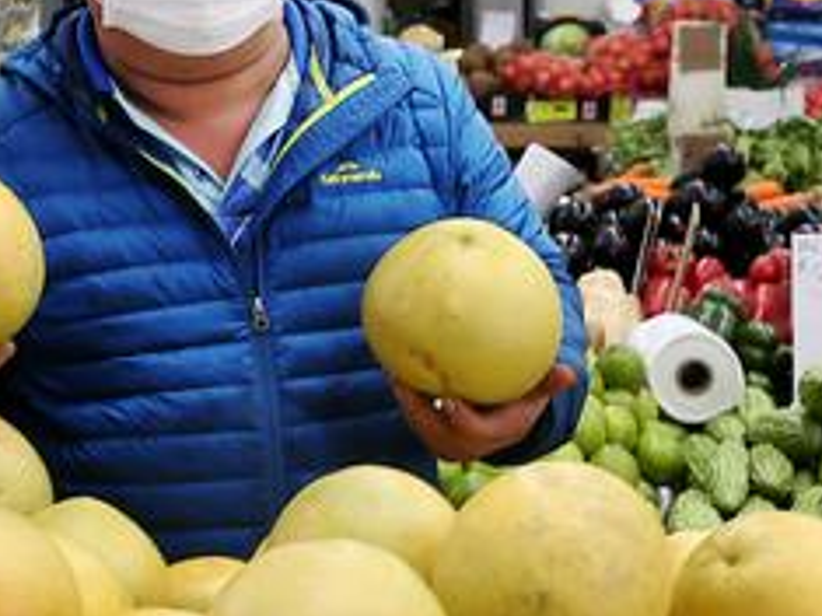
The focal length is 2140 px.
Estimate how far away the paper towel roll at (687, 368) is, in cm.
382.8
